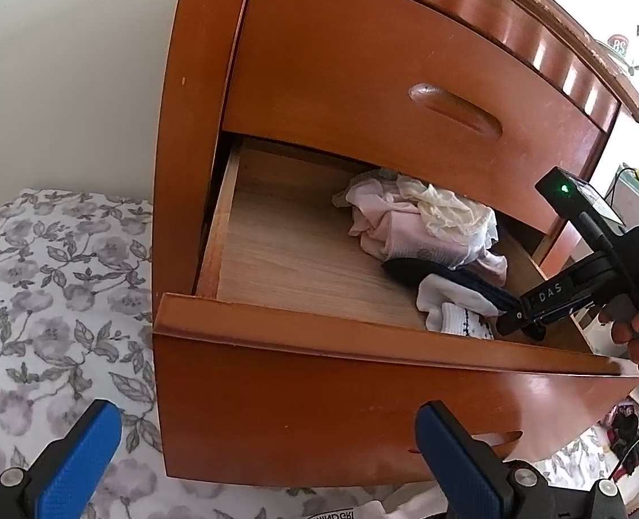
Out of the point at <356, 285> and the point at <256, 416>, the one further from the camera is the point at <356, 285>.
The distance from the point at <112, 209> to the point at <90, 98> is 9.2 in.
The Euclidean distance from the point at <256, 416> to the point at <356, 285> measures 7.9 in.
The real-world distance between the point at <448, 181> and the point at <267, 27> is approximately 7.9 in.
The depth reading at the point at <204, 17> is 7.6 in.
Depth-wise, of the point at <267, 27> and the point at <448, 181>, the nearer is the point at <267, 27>.
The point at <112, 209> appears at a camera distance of 23.2 in.
